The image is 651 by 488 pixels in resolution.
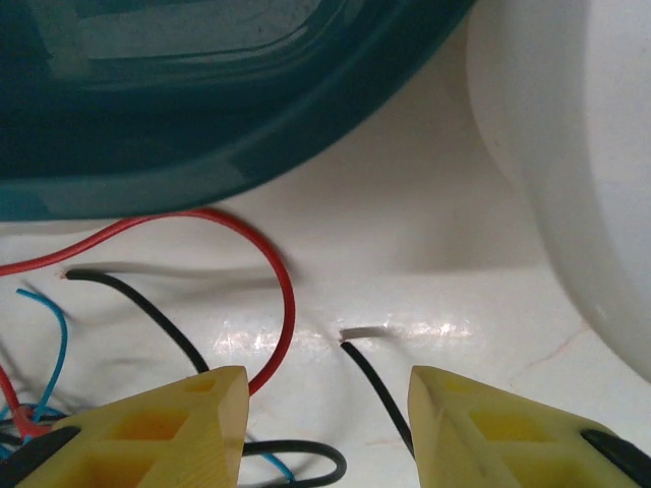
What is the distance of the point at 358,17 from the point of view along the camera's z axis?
89 millimetres

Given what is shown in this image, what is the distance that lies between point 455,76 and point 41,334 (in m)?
0.157

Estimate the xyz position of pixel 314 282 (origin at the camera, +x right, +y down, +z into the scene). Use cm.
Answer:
(-0.3, 1.1, 12.0)

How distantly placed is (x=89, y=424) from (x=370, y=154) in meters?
0.084

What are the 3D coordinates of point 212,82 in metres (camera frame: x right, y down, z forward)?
(-0.028, -0.041, 0.100)

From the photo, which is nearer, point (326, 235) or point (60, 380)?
point (326, 235)

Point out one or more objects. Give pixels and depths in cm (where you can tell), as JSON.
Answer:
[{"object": "thin black cable", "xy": [380, 390]}, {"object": "thin red cable", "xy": [288, 305]}, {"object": "white table", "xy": [427, 295], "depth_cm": 11.7}, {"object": "white rounded container", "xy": [570, 153]}, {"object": "thin blue cable", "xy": [61, 341]}, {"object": "dark teal plastic tub", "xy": [203, 122]}]

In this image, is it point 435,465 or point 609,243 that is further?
point 609,243

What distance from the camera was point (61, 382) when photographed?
147 mm

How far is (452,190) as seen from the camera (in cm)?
10.5

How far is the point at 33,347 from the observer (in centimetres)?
14.3

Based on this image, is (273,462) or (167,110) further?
(273,462)

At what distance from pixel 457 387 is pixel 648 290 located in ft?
0.230

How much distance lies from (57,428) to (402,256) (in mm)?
86

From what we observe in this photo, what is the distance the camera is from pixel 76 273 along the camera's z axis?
128mm

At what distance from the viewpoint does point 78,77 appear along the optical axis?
10.4 cm

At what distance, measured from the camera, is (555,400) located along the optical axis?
0.125 metres

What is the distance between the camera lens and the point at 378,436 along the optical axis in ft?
0.454
